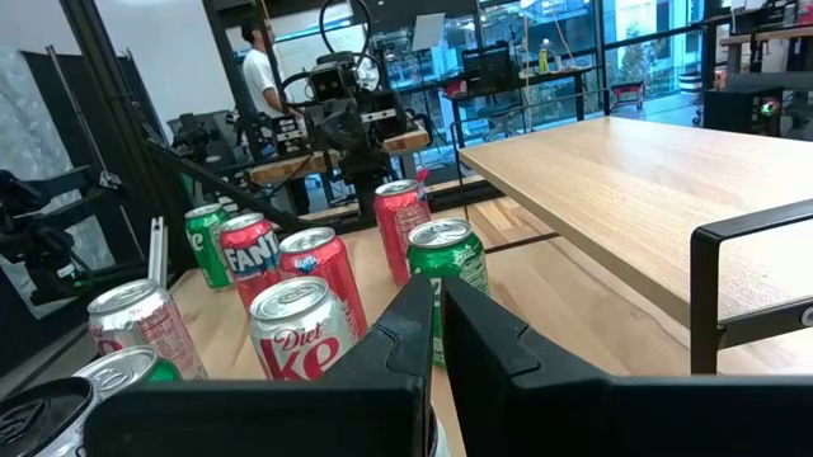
What left-right shift would put the TCP in line with the tall can at x=302, y=338? Answer in a sentence.
That's 7.6 cm left.
How far are you from the red can at x=311, y=249? Measure from the fingertips. Answer in a sentence.
Distance is 28.6 cm.
Using the camera on my hand, how far up or down is the tall can at x=302, y=338 from where I point? Answer in a sentence.
You need 10.7 cm down.
Tell me whether the jaws would still fall short of the tall can at x=302, y=338 once pushed 20 cm along their axis. Write 1 for yes and 0 for no.
0
